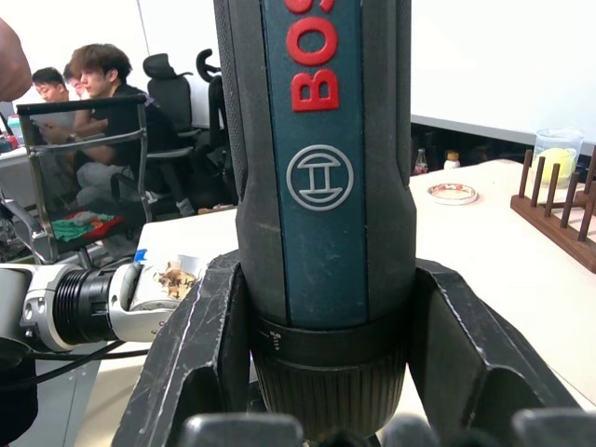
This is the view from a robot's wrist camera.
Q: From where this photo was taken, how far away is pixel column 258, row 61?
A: ~6.1 cm.
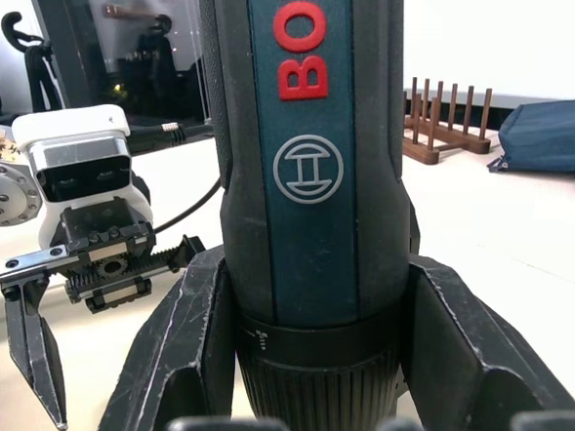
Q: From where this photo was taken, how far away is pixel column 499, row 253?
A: ~35.1 cm.
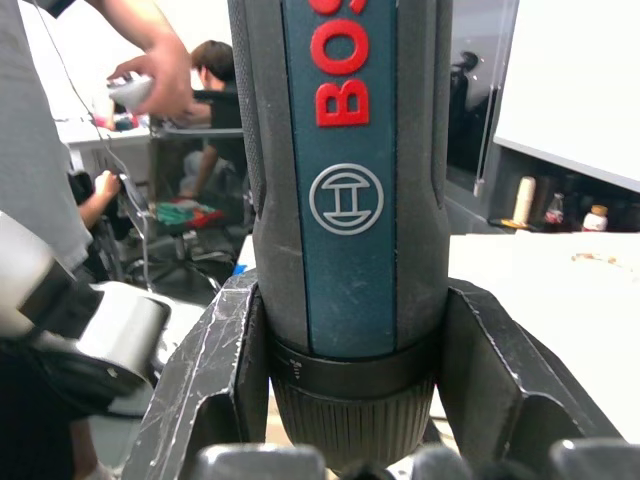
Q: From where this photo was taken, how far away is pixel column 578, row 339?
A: ~45.3 cm.
